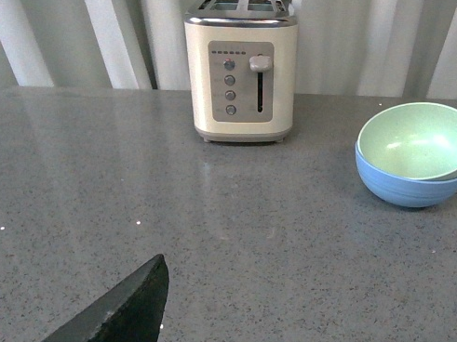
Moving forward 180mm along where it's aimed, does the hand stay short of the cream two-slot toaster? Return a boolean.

true

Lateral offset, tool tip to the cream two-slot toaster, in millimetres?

left 66mm

